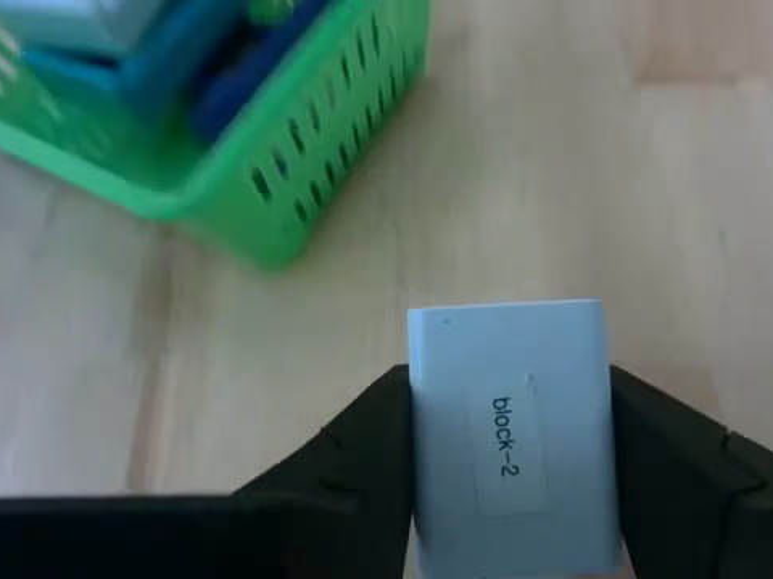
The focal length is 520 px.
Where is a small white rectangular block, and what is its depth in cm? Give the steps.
Location: (509, 359)
Endpoints: (416, 445), (610, 435)
Span in the image = √((610 − 416)² + (445 − 435)²) = 194 px
Real span ≈ 3.2 cm
Distance from the camera = focal length × real span ÷ span in the image = 520 × 3.2 ÷ 194 = 8.6 cm
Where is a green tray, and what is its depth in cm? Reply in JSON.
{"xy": [247, 190], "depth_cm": 10.3}
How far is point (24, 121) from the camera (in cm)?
16.9
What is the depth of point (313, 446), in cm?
7.0
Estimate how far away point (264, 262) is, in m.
0.13
